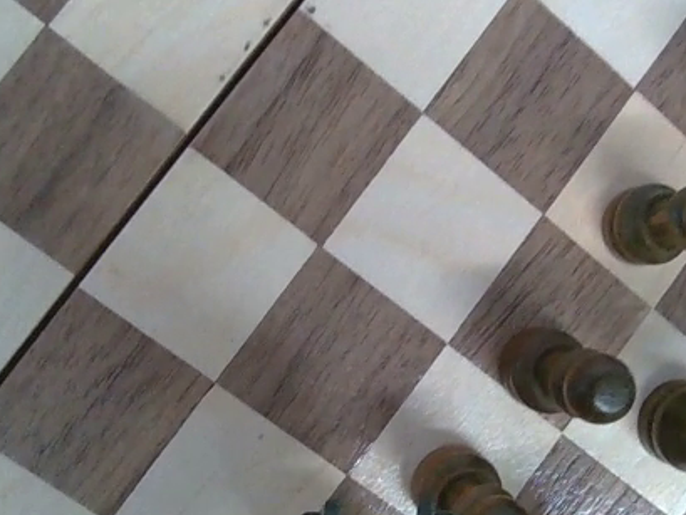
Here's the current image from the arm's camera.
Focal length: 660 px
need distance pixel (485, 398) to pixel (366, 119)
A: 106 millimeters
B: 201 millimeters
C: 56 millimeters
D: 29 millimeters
C
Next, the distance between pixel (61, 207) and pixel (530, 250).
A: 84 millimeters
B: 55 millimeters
A
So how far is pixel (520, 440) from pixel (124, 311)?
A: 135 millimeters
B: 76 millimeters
B
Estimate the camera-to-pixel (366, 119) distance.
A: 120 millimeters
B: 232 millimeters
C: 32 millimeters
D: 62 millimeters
A
